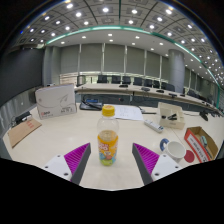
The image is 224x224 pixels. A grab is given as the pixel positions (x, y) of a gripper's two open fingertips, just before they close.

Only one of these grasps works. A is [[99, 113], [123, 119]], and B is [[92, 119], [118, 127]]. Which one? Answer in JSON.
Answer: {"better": "A", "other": "slips"}

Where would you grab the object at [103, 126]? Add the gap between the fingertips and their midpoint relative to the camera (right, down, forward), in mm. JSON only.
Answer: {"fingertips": [[96, 119], [119, 120]], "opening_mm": 54, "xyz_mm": [-10, 20, 211]}

